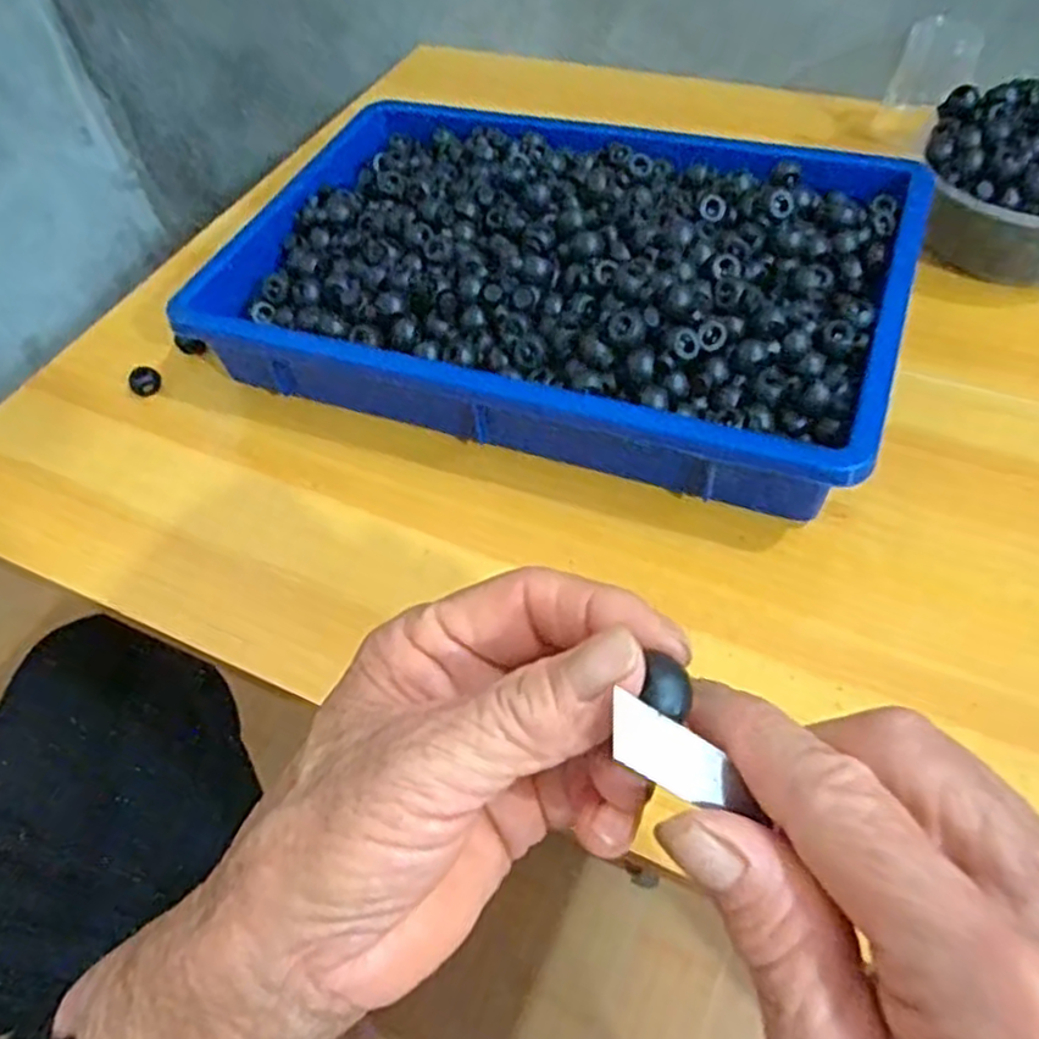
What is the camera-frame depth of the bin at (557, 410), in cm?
46.5
